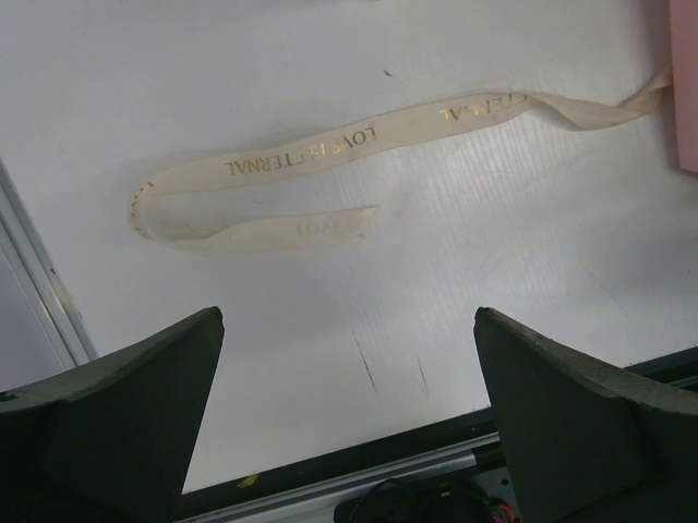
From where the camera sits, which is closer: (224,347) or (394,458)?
(224,347)

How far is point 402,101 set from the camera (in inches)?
11.56

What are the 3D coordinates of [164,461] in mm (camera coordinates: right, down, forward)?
(-46, 47, 104)

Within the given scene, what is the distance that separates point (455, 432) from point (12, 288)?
0.388 meters

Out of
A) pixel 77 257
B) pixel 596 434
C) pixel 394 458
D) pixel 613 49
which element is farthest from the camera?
pixel 394 458

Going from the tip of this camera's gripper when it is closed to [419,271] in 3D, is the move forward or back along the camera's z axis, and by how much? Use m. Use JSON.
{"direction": "forward", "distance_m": 0.173}

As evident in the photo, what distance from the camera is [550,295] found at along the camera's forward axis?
1.066 ft

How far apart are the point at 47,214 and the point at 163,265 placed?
94 mm

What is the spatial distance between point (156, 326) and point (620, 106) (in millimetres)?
378

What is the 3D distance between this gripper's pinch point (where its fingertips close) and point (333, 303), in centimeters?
18.3

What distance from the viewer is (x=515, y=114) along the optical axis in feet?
0.963

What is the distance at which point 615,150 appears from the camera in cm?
29.7

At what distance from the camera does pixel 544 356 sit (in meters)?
0.096

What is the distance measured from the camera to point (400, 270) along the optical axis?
32.3 centimetres

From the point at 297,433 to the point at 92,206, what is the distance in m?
0.242

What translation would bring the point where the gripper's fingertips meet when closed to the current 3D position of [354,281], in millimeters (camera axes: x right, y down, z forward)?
(4, -7, 177)

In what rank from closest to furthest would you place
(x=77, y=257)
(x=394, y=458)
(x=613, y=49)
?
(x=613, y=49)
(x=77, y=257)
(x=394, y=458)

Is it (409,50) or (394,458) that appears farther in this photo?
(394,458)

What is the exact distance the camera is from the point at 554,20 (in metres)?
0.278

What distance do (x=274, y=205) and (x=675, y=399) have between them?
276 millimetres

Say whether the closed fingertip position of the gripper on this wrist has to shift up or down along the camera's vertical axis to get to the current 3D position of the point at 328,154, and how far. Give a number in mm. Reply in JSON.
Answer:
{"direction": "up", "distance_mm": 98}

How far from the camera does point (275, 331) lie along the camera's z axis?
339 mm

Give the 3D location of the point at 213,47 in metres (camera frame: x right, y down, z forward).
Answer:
(-0.094, -0.150, 0.288)

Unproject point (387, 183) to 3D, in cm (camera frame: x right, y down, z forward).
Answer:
(2.5, -6.1, 30.7)

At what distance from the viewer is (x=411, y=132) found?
29.8cm

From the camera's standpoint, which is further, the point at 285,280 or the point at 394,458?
the point at 394,458

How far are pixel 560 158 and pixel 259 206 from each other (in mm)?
218
